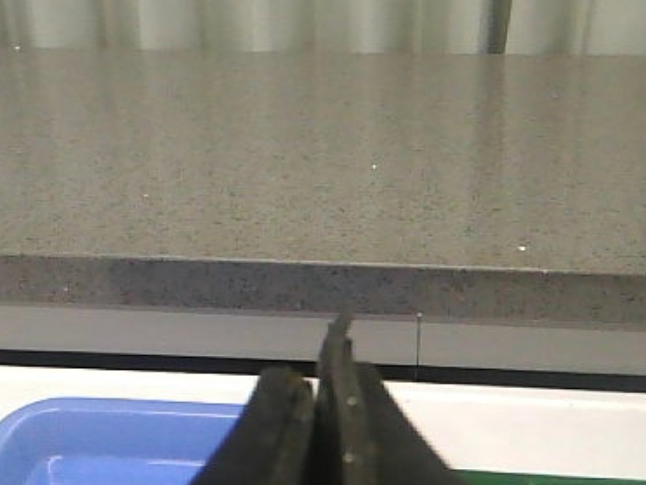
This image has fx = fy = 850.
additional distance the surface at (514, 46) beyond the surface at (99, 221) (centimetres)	47.2
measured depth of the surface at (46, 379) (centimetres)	63.6
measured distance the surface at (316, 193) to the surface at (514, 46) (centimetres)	54.6
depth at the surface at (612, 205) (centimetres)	66.9
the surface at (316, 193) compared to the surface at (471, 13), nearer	surface at (316, 193)
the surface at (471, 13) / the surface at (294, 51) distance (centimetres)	24.2
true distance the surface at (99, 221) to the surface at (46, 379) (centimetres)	12.5
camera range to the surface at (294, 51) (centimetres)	116.5
